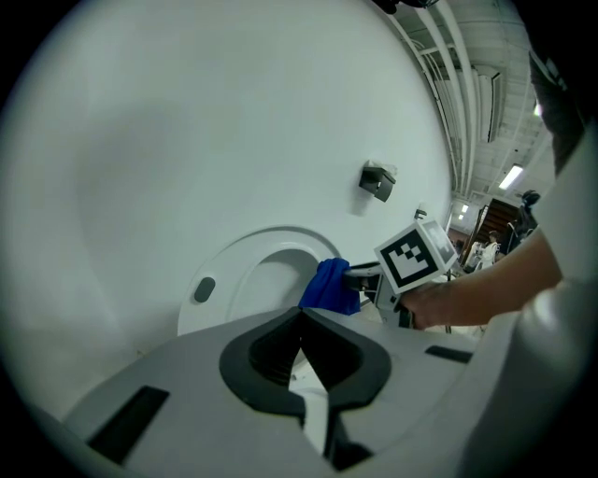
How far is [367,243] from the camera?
2.761 ft

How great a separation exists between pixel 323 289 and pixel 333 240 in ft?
1.452

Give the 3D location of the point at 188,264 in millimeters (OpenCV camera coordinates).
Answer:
(-345, 82, 370)

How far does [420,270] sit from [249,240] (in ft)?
0.705

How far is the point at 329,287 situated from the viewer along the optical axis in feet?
0.791

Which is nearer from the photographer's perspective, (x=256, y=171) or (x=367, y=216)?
(x=256, y=171)

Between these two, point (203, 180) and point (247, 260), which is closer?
point (247, 260)

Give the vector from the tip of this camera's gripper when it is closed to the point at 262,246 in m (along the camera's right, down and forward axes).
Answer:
(-0.063, -0.041, 0.096)

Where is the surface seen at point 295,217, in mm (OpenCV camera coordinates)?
(-12, -79, 513)

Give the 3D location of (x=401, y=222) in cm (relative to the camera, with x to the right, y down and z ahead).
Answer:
(87.3, -13.6, 104.5)

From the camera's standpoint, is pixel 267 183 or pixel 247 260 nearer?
pixel 247 260

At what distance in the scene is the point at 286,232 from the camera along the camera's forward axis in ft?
0.725

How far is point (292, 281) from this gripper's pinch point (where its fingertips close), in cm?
15.6

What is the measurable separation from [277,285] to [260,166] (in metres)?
0.345

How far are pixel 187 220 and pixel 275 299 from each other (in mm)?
329

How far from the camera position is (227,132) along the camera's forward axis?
308 millimetres

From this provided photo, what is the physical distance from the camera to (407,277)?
5.19 inches

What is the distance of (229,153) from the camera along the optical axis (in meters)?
0.335

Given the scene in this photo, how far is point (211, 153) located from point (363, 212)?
71.1 cm

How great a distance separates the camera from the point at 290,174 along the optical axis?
0.446 metres

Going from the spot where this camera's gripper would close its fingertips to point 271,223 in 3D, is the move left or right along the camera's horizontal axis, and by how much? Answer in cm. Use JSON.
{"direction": "left", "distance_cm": 10.2}

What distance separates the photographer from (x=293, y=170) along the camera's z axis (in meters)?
0.448

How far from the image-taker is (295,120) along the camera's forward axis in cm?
38.3

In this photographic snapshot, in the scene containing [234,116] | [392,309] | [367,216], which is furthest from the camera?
[367,216]

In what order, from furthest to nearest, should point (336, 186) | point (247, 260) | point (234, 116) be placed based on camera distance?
point (336, 186), point (234, 116), point (247, 260)

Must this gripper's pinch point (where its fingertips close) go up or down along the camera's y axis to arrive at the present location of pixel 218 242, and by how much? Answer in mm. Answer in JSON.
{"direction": "up", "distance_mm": 42}

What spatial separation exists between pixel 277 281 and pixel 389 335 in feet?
0.666
